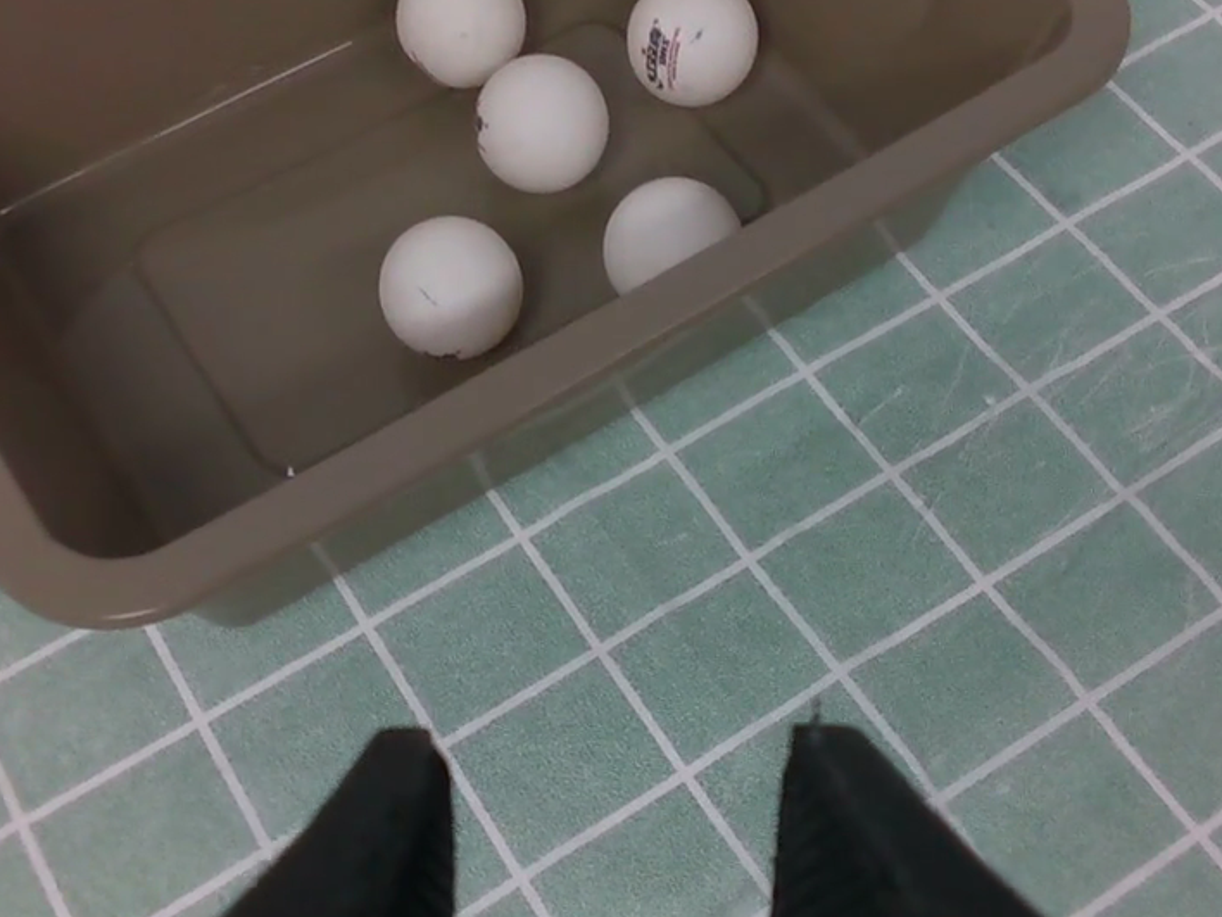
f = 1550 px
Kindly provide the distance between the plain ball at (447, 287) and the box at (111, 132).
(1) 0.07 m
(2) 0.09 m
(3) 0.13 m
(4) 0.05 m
(3)
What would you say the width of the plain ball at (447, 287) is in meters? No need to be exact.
0.04 m
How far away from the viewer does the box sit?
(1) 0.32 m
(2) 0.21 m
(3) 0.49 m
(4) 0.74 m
(3)
